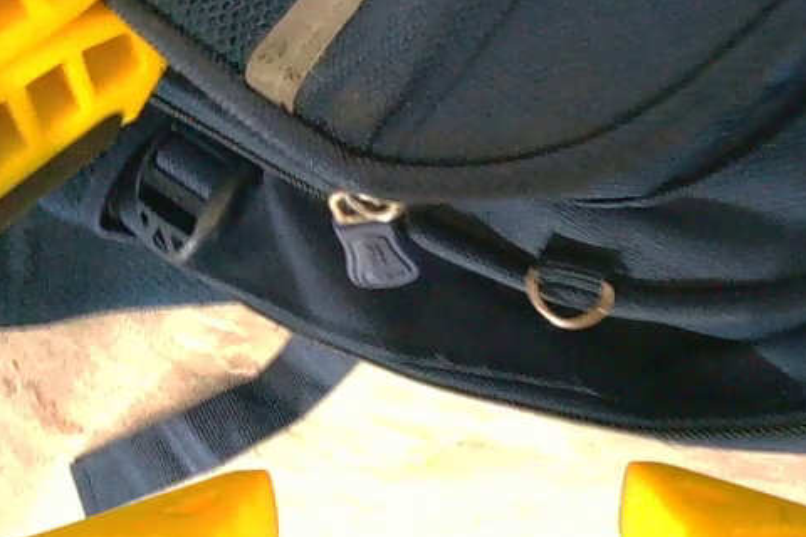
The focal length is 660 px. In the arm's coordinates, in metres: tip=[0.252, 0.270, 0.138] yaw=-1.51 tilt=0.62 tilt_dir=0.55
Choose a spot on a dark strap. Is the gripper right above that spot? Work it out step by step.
Dark strap: pixel (183, 445)
Where the gripper would land: (569, 396)
Gap right in the image ≈ -0.143 m
Gap up in the image ≈ -0.019 m
Image right, in the arm's axes = (cos(yaw), sin(yaw)) = (cos(-1.51), sin(-1.51)) = (0.061, -0.998)
Image up, in the arm's axes = (-sin(yaw), cos(yaw)) = (0.998, 0.061)
Move = gap right × image right + gap up × image up = -0.143 × (0.061, -0.998) + (-0.019) × (0.998, 0.061) = (-0.028, 0.142) m
New position = tip + move = (0.252, 0.270) + (-0.028, 0.142) = (0.224, 0.412) m
Length of the move = √((-0.028)² + 0.142²) = 0.145 m
Lined up (within 0.02 m)? 0.145 ≥ 0.02, so no
